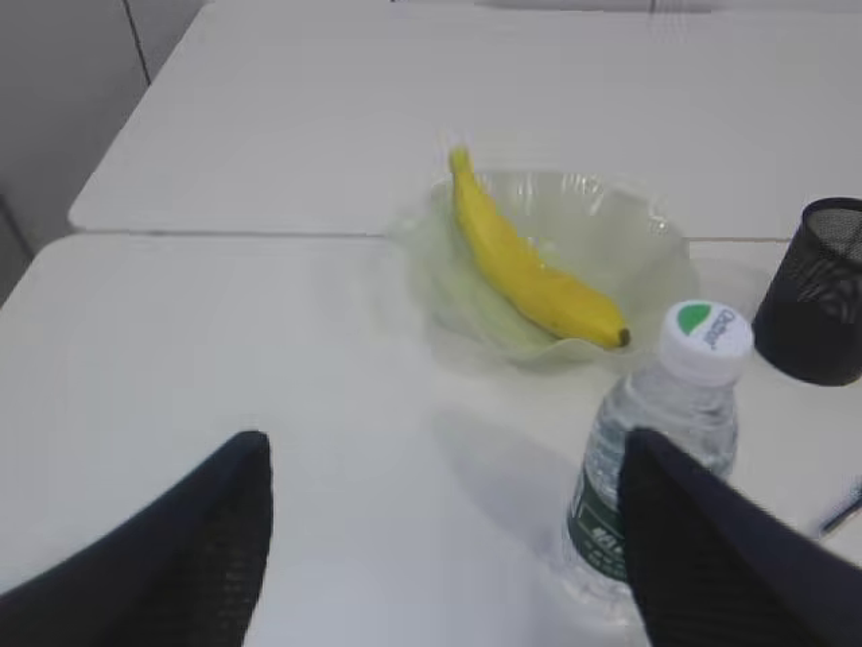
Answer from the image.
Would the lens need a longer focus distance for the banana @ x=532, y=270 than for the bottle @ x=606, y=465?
Yes
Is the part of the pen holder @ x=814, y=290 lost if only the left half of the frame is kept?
Yes
